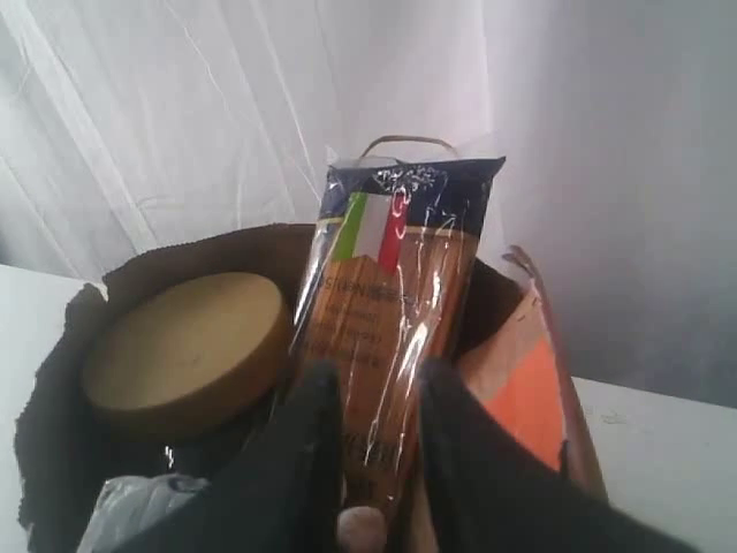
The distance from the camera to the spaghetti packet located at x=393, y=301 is 24 centimeters.
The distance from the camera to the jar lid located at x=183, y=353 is 25 centimeters.
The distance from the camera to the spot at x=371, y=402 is 23 centimeters.
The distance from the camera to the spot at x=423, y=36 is 46 centimeters.
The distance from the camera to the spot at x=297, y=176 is 62 centimeters.
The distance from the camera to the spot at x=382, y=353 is 23 centimeters.
